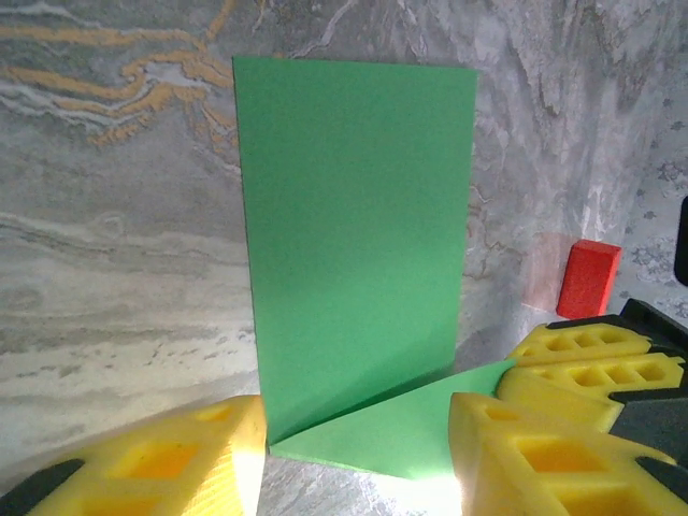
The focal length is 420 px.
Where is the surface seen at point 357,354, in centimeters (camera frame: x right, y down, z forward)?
(0.3, 3.0, 13.4)

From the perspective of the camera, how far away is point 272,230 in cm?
9.7

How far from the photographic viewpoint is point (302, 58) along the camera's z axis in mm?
90

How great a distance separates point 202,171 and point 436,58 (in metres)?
0.084

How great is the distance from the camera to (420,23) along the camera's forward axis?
117 mm

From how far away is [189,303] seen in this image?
0.283ft

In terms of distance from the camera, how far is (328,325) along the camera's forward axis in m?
0.121

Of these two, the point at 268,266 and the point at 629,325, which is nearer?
the point at 268,266

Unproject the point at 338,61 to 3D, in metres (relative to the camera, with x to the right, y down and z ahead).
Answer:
(-0.003, -0.046, 0.098)

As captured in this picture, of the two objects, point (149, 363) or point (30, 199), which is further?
point (149, 363)

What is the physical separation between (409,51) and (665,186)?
58.7 centimetres

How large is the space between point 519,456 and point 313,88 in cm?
8.2

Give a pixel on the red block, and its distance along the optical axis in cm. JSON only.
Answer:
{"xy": [589, 277], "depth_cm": 32.0}

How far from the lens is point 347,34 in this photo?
98mm

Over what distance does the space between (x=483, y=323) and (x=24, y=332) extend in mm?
198

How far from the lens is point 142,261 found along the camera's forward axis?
76mm

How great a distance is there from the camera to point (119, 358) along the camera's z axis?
3.07 inches

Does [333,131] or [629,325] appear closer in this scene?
[333,131]
